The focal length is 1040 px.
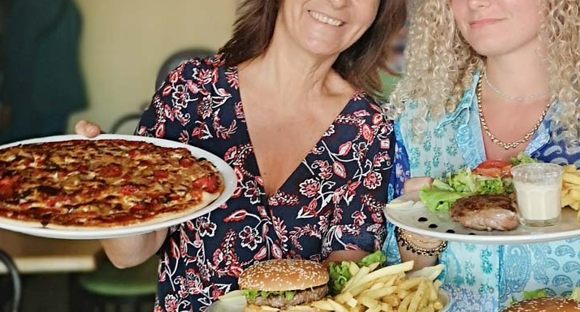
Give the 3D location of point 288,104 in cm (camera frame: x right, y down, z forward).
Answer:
(0, -12, 244)

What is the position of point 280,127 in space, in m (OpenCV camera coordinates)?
(-0.02, -0.07, 2.41)

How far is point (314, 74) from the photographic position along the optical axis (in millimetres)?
2446

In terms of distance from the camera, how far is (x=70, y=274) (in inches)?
166

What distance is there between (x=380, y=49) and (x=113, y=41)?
4.64 metres

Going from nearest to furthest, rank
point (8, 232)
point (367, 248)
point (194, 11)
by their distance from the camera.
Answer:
point (367, 248)
point (8, 232)
point (194, 11)

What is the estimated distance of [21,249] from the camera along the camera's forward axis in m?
3.85

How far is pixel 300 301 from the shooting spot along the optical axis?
1925 millimetres

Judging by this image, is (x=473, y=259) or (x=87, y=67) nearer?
(x=473, y=259)

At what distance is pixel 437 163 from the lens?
218 centimetres

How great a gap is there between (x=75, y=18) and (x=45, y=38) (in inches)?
9.8

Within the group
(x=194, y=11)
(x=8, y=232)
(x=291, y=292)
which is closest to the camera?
(x=291, y=292)

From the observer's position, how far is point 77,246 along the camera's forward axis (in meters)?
3.85

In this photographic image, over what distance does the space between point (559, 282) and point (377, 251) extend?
1.32ft

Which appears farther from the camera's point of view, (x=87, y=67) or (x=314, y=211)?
(x=87, y=67)

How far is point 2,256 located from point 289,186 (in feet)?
4.65

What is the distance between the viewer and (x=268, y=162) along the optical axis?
2.37 meters

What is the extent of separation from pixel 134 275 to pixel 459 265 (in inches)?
98.4

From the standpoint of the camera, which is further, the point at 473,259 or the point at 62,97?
the point at 62,97

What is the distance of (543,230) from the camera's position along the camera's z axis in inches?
68.6

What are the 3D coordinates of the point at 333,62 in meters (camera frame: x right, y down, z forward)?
(0.10, -0.22, 2.46)

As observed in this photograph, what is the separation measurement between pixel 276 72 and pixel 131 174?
1.53 ft

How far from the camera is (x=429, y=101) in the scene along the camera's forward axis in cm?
219
